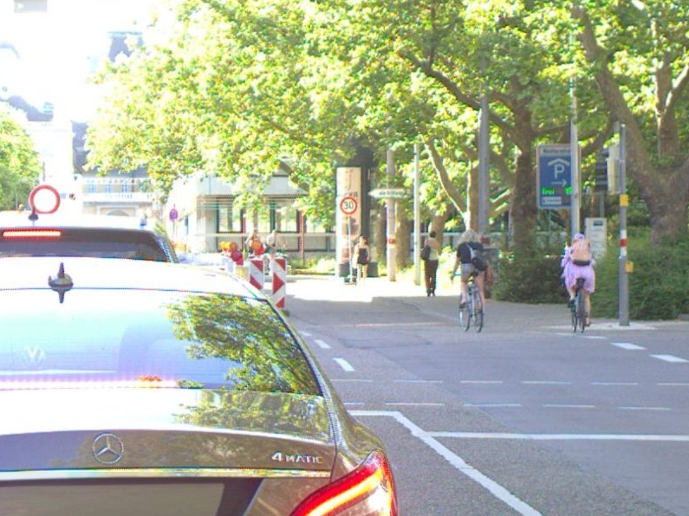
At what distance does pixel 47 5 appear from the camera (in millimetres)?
49646

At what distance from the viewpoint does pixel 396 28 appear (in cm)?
7099

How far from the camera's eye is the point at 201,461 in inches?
299

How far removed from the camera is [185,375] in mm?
8480

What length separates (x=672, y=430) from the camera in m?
23.9

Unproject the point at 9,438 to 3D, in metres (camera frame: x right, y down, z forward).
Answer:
(-0.85, 0.46, 7.52)

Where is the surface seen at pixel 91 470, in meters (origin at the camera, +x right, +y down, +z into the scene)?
(-0.64, 0.54, 7.51)

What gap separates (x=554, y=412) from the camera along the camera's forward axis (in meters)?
25.8

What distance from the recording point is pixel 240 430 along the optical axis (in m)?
7.64

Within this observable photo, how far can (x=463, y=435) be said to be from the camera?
74.0 ft

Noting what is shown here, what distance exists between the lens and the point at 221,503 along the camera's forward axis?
753 centimetres

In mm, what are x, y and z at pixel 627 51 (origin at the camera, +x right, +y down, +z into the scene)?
(5090, -3711, 54045)

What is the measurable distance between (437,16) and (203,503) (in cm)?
6085
